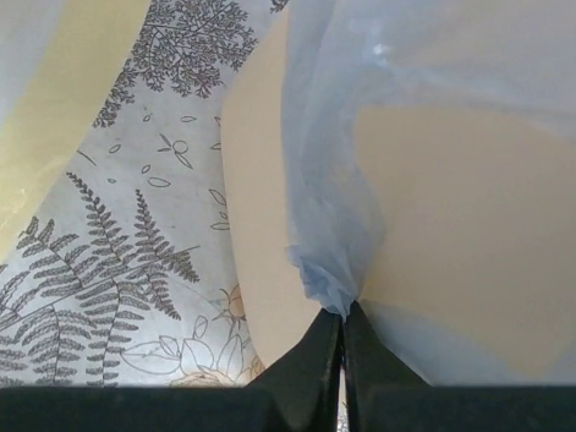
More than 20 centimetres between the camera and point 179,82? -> yes
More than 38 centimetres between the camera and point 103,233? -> no
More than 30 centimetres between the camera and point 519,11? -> no
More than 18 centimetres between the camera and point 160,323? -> yes
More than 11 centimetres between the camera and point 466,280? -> yes
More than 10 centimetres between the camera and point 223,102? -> yes
